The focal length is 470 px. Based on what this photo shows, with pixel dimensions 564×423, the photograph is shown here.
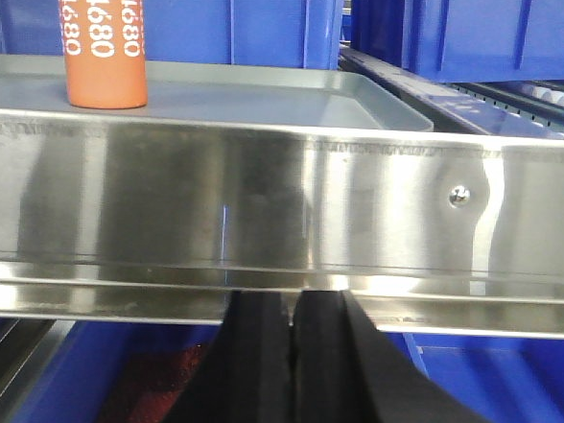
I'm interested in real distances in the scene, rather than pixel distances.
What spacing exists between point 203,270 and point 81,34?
0.148 meters

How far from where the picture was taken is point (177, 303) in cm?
23.2

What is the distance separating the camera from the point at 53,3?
408 millimetres

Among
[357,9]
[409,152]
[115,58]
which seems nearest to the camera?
[409,152]

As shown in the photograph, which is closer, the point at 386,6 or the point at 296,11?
the point at 296,11

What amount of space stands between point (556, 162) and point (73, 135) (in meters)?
0.206

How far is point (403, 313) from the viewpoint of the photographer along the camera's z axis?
0.237m

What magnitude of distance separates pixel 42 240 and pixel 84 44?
11.3 centimetres

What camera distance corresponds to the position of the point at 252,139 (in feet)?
0.659

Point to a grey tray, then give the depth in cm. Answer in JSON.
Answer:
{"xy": [363, 98], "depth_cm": 39.0}

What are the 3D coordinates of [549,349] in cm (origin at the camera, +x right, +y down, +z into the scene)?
(49.1, 25.4, 88.6)

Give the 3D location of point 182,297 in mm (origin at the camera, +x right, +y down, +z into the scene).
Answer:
(-48, 42, 231)

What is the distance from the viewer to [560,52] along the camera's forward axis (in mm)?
610

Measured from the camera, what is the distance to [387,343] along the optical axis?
3.57 inches

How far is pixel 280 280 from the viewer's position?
0.226 meters

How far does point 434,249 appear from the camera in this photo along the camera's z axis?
219mm

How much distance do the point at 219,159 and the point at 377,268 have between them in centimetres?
8.9
